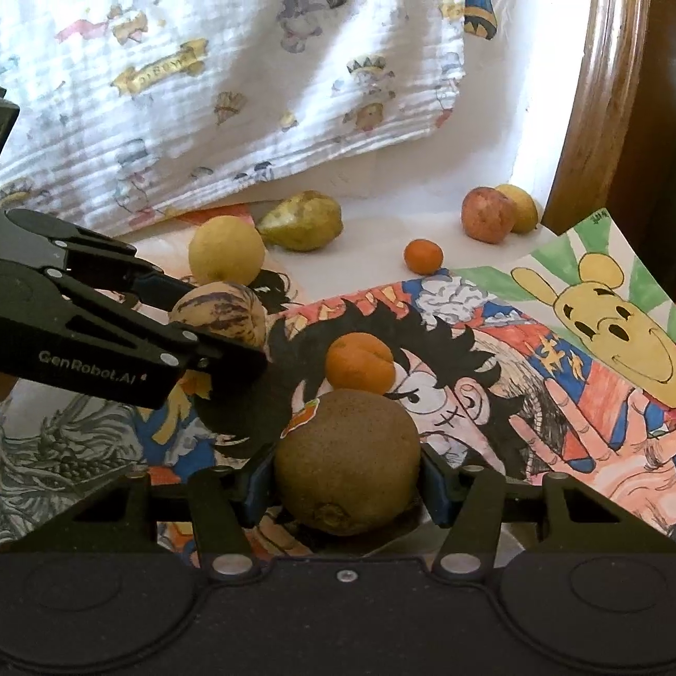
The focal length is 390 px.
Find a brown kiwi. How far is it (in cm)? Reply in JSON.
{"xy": [347, 468], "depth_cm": 11.2}
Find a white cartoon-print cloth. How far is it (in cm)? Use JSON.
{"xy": [156, 108], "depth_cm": 21.3}
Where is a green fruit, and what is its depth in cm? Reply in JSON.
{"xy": [306, 221], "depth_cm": 30.2}
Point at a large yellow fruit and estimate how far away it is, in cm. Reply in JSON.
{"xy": [225, 249], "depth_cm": 24.4}
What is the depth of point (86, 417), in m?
0.169
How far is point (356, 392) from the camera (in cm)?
13.7
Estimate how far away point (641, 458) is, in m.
0.169
